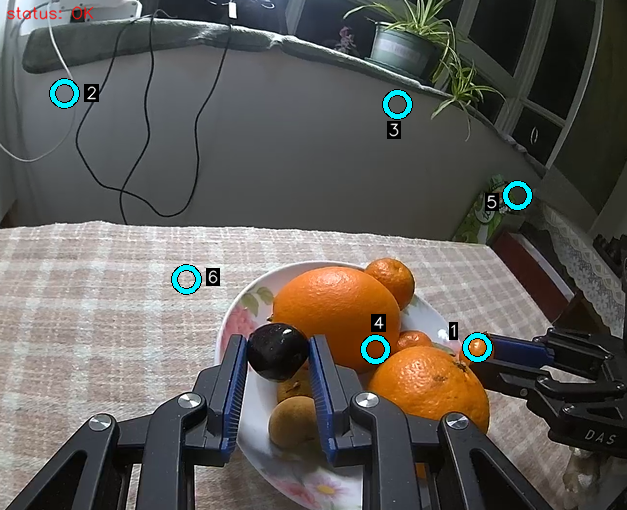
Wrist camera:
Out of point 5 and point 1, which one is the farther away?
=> Point 5, I'd say.
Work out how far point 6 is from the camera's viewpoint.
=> Estimated at 21.3 cm.
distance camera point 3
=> Point 3 sits about 55.0 cm away.
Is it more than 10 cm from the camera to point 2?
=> yes
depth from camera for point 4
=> Roughly 15.4 cm.
